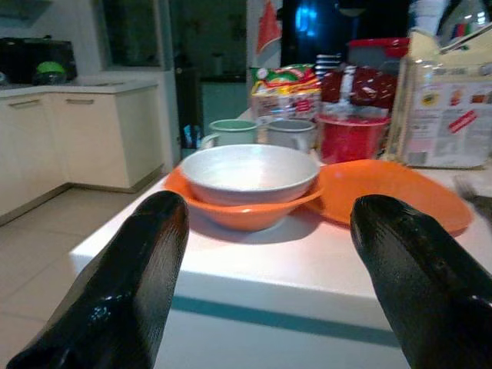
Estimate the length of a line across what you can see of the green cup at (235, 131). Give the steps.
True span ≈ 7.8 cm
Endpoints: (209, 134), (256, 129)
Apparent span = √((256 − 209)² + (134 − 129)²) = 47 px
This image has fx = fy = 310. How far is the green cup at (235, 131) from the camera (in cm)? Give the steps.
Depth = focal length × true span ÷ apparent span = 310 × 7.8 ÷ 47 = 51.4 cm
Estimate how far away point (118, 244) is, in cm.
6.8
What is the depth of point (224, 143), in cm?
50.4
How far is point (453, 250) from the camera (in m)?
0.066
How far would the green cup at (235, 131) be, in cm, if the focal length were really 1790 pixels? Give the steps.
Depth = focal length × true span ÷ apparent span = 1790 × 7.8 ÷ 47 = 297.1 cm
